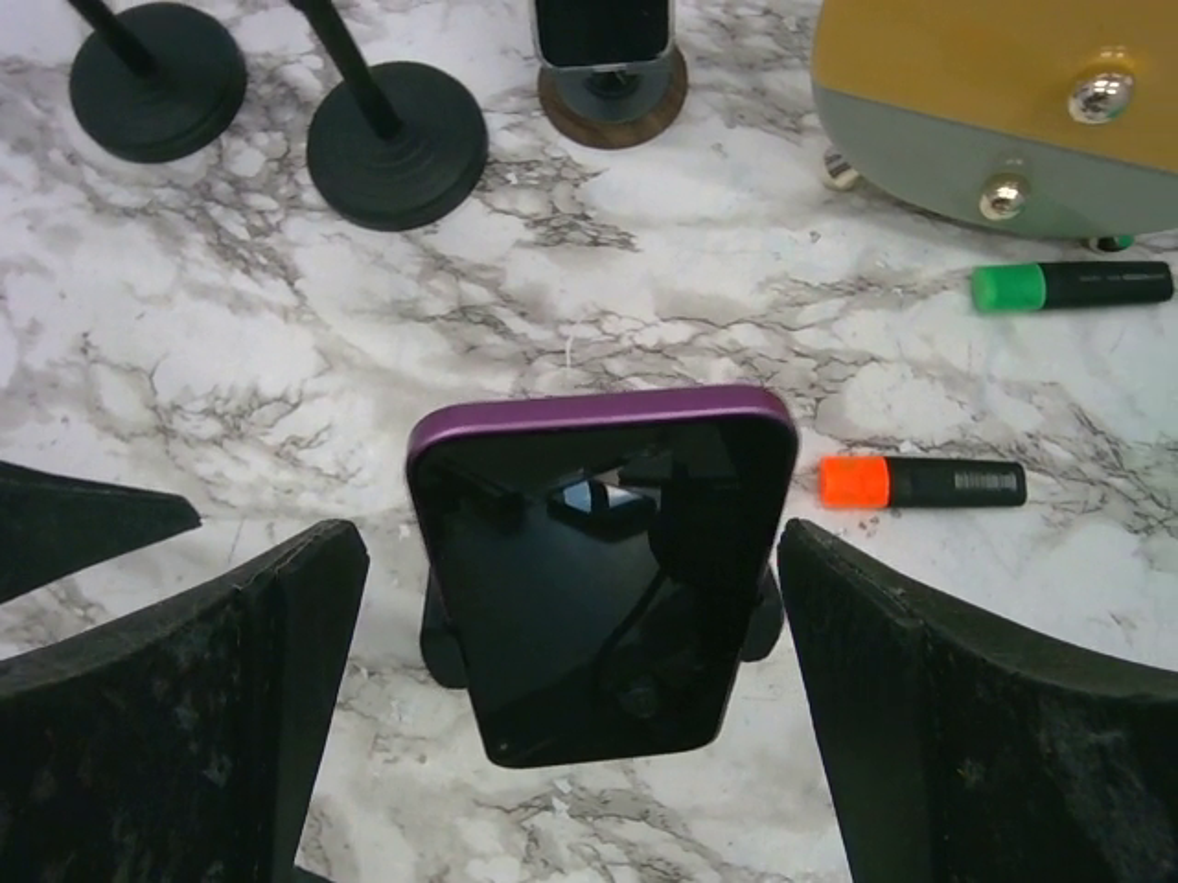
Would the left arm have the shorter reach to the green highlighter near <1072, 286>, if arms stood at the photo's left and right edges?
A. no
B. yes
A. no
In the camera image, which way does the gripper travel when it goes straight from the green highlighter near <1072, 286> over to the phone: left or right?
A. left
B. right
A. left
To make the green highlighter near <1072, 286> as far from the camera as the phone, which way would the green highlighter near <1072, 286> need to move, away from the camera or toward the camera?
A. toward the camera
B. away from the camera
A. toward the camera
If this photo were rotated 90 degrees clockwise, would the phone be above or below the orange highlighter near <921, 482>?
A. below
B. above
B. above
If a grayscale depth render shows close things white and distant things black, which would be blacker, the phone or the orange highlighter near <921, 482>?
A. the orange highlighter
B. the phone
A. the orange highlighter
